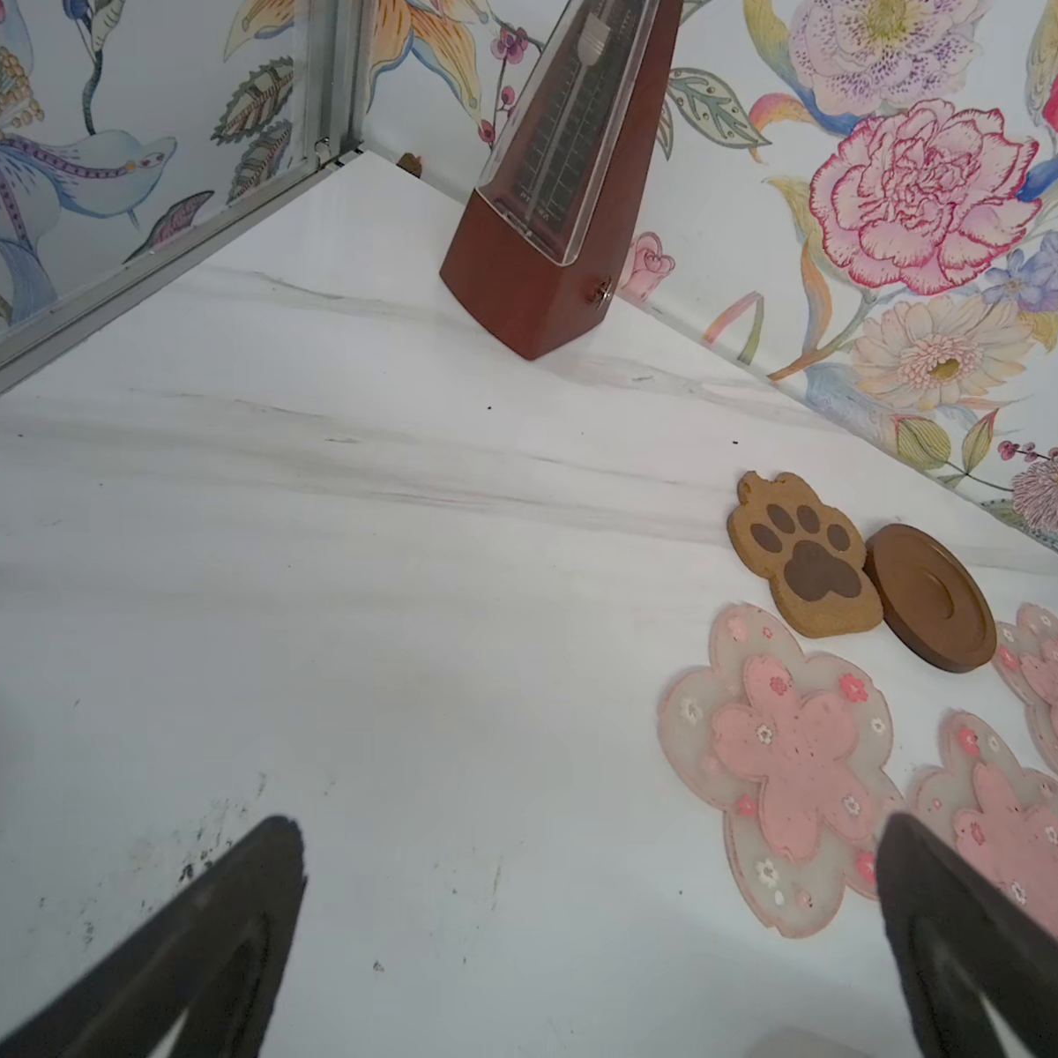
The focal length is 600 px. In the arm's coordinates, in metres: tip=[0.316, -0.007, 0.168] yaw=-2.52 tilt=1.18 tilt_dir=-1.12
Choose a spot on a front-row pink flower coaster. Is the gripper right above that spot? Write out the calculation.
Front-row pink flower coaster: at (778, 721)
Where the gripper would land: (414, 954)
Gap right in the image ≈ 0.178 m
Gap up in the image ≈ 0.101 m
Image right, in the arm's axes = (cos(yaw), sin(yaw)) = (cos(-2.52), sin(-2.52)) = (-0.813, -0.582)
Image up, in the arm's axes = (-sin(yaw), cos(yaw)) = (0.582, -0.813)
Move = gap right × image right + gap up × image up = 0.178 × (-0.813, -0.582) + 0.101 × (0.582, -0.813) = (-0.086, -0.186) m
Target = tip + move = (0.316, -0.007) + (-0.086, -0.186) = (0.230, -0.193) m
Distance to move = √((-0.086)² + (-0.186)²) = 0.205 m
Lined up (within 0.02 m)? 0.205 ≥ 0.02, so no
